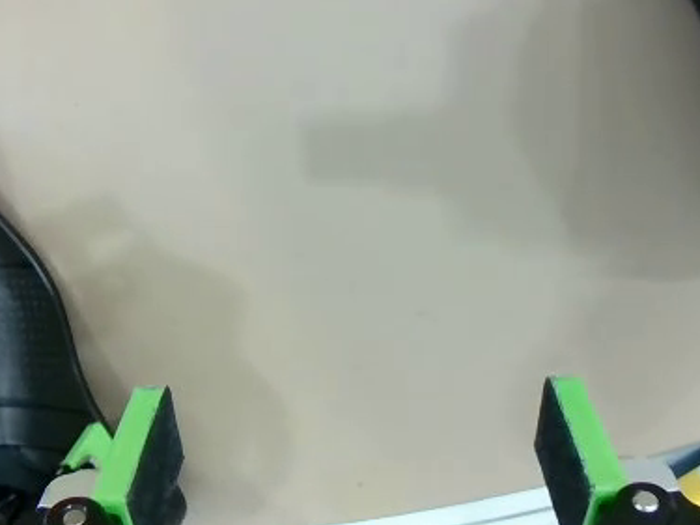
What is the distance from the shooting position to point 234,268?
0.35 meters

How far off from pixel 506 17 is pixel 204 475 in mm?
321

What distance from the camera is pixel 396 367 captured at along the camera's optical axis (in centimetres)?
36.1

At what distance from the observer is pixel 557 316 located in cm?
33.7

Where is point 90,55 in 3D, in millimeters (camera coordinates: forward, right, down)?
(311, -130, -102)

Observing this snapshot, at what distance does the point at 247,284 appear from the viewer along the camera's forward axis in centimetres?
35.2

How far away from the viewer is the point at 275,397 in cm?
37.9

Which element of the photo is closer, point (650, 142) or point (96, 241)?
point (650, 142)

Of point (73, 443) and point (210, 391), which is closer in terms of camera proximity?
point (73, 443)

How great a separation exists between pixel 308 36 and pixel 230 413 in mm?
219

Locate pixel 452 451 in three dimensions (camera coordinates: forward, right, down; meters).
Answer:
(0.380, 0.059, 0.109)

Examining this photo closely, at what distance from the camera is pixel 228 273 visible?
13.80 inches

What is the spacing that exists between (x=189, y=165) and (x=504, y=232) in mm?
158

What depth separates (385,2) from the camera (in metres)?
0.28

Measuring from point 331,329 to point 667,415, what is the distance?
0.651ft

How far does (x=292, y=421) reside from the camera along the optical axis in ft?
1.26

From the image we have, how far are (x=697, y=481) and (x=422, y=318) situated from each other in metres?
0.32

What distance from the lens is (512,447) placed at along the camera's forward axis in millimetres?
374

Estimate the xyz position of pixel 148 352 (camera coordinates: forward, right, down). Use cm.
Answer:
(37.9, -11.6, 5.3)

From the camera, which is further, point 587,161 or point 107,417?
point 107,417

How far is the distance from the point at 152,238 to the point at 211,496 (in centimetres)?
18.0

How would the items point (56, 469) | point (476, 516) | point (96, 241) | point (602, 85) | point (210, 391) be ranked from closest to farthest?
point (602, 85) → point (56, 469) → point (96, 241) → point (210, 391) → point (476, 516)

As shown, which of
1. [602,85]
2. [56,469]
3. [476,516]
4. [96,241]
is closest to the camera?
[602,85]
